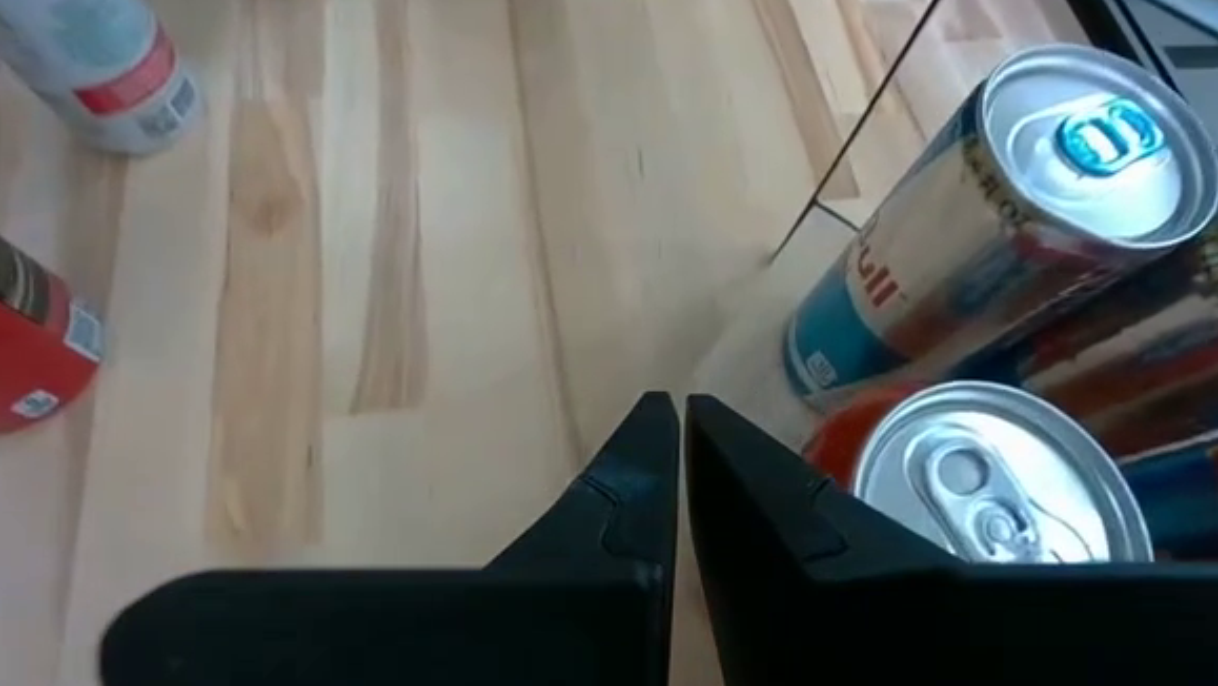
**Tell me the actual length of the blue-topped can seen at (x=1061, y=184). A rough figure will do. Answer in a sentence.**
That's around 132 mm.

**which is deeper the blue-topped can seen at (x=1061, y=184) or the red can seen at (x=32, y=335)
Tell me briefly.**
Probably the red can.

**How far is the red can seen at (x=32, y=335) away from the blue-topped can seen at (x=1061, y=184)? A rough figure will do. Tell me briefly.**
Close to 312 mm.

